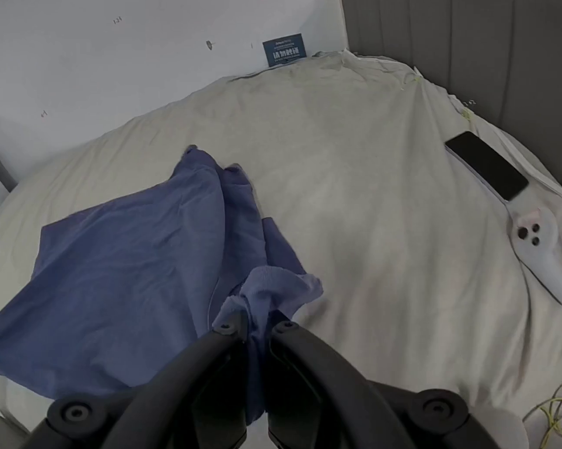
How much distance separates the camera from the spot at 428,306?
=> That's 8.6 in.
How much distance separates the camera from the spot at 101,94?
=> That's 33.6 in.
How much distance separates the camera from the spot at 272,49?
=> That's 35.3 in.
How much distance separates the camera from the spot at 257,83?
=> That's 29.6 in.
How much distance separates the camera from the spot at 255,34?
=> That's 33.0 in.
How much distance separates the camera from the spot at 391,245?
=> That's 10.7 in.
